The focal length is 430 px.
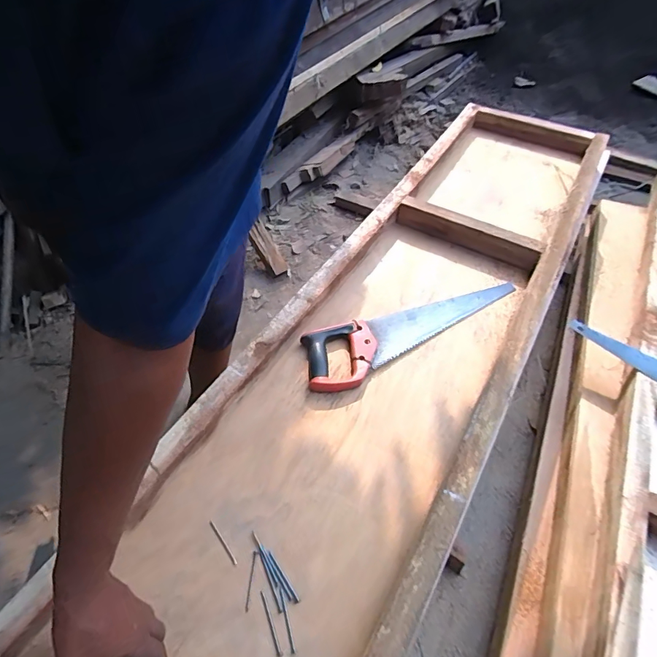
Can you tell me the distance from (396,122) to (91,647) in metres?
2.227

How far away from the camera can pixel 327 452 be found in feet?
2.174

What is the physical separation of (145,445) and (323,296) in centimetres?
55.3

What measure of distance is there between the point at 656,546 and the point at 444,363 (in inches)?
16.84

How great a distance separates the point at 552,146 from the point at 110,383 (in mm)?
1444

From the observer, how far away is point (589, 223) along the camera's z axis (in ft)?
4.796

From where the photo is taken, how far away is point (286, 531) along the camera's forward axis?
0.585m

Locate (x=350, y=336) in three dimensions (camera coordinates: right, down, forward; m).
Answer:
(0.039, 0.016, 0.798)

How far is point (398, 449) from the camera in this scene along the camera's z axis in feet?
2.235

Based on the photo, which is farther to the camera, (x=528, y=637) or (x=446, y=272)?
(x=446, y=272)

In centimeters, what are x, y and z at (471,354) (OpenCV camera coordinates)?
(26.7, 4.9, 82.3)

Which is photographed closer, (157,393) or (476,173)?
(157,393)

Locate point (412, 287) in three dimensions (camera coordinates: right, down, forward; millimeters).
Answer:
(181, -88, 949)

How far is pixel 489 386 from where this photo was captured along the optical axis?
69.7 cm

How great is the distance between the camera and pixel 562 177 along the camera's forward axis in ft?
4.079

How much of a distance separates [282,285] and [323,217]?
1.392ft

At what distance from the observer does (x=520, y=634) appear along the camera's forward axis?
0.716 m

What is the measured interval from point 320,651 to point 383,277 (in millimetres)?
687

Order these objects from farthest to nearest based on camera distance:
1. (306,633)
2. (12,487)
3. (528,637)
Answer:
(12,487), (528,637), (306,633)

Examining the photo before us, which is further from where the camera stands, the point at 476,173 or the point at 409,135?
the point at 409,135

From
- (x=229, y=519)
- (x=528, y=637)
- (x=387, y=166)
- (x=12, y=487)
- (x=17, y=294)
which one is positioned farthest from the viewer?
(x=387, y=166)

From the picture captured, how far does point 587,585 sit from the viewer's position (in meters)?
0.692

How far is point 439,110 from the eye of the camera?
233.3 centimetres
